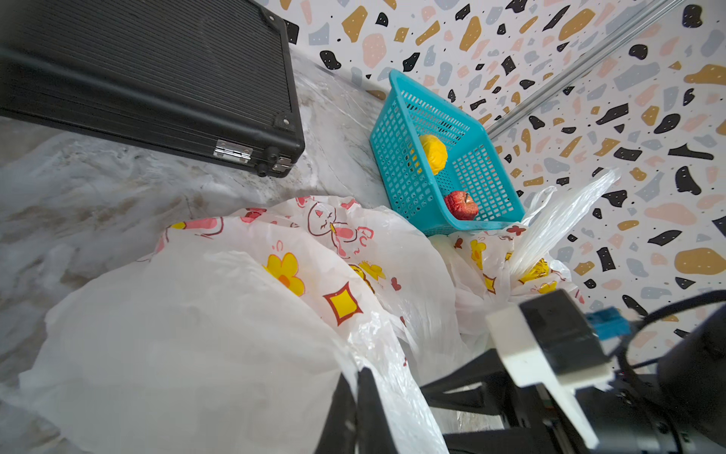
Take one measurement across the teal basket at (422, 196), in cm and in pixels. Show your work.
Physical size ≈ 24.5 cm
Opposite edges: (390, 72), (469, 230)
Apparent size = √((469 - 390)² + (230 - 72)²) = 177 px
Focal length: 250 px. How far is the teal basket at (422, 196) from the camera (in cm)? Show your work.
Distance from the camera = focal length · physical size / apparent size = 250 · 24.5 / 177 = 34.6 cm
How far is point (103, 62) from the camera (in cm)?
17.8
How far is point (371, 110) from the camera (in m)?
0.509
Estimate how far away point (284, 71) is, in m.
0.298
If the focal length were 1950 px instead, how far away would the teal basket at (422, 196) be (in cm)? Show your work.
Distance from the camera = focal length · physical size / apparent size = 1950 · 24.5 / 177 = 269.9 cm
